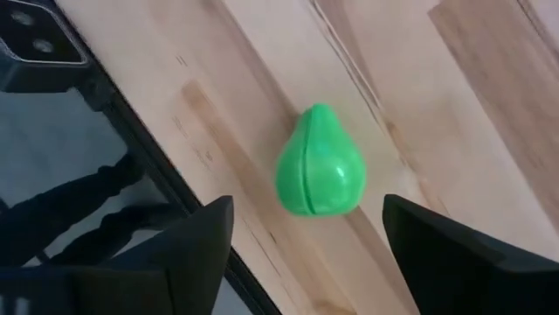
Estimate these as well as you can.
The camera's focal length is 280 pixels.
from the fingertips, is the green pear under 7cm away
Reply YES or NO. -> YES
